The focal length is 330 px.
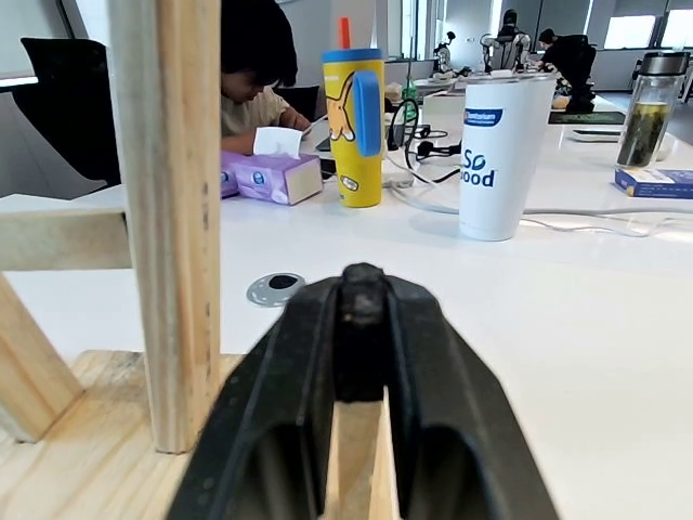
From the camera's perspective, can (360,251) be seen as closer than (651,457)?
No

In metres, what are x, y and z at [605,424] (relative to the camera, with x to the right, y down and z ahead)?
(0.135, 0.079, 0.174)

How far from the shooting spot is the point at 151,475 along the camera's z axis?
14.6 cm

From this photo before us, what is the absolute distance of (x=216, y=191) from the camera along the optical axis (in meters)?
0.130

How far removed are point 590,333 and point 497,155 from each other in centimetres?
19.5

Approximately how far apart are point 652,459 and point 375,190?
15.37 inches

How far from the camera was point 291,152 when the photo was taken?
52.1cm

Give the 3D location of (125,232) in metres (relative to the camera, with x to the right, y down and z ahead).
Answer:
(-0.087, -0.017, 0.127)

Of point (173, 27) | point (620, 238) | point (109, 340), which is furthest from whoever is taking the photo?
point (620, 238)

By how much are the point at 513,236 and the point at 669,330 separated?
0.162 meters

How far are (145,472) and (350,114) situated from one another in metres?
0.425

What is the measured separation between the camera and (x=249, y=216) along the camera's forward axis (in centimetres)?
45.6

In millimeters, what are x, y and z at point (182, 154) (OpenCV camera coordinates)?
(-55, -40, 107)

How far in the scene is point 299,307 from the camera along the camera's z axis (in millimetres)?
77

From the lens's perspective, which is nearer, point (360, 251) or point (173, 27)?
point (173, 27)

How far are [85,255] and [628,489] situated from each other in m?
0.255

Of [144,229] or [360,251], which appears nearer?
[144,229]

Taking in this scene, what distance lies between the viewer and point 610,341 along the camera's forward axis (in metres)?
0.221

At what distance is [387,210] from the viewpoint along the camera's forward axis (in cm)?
44.2

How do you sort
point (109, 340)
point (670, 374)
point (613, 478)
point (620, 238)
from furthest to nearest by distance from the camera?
point (620, 238), point (109, 340), point (670, 374), point (613, 478)

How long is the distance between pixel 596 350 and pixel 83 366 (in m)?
0.325

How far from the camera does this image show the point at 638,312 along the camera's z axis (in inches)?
9.56

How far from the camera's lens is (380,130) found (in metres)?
0.427
